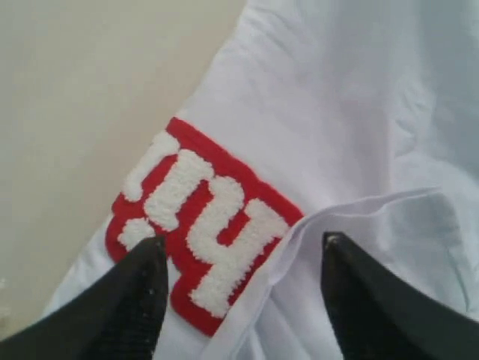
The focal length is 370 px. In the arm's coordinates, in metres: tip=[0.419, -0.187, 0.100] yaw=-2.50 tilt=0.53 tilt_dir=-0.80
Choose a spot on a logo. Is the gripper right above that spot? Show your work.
Logo: pixel (188, 191)
Going straight down, the gripper lands at: (252, 246)
Error right in the picture: about -0.034 m
Error up in the picture: about 0.029 m
Picture right, in the arm's axes = (cos(yaw), sin(yaw)) = (cos(-2.50), sin(-2.50)) = (-0.801, -0.598)
Picture up, in the arm's axes = (-sin(yaw), cos(yaw)) = (0.598, -0.801)
Move = error right * picture right + error up * picture up = -0.034 * (-0.801, -0.598) + 0.029 * (0.598, -0.801) = (0.045, -0.003) m
Goal = tip + move = (0.419, -0.187) + (0.045, -0.003) = (0.464, -0.190) m
Distance to move = sqrt(0.045^2 + (-0.003)^2) = 0.045 m
Lined up (within 0.02 m)? 0.045 >= 0.02, so no
